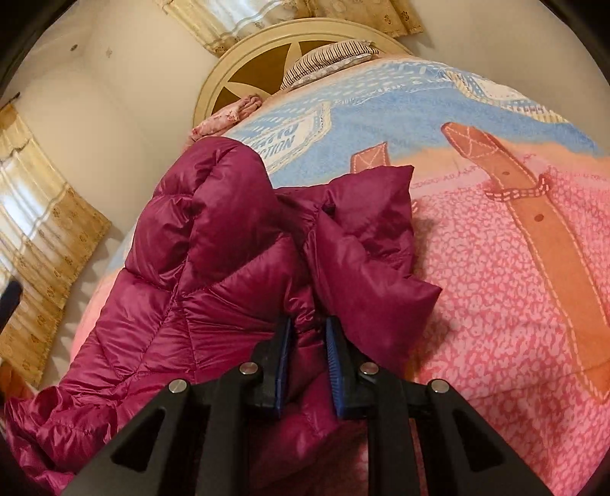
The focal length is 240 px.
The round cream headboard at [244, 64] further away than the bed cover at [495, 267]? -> Yes.
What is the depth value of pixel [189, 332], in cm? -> 11.4 cm.
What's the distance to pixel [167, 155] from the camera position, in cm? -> 181.8 cm.
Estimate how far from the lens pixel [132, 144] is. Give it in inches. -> 60.7 in.
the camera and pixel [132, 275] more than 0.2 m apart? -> No.
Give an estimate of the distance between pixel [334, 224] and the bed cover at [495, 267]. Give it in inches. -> 3.7 in.
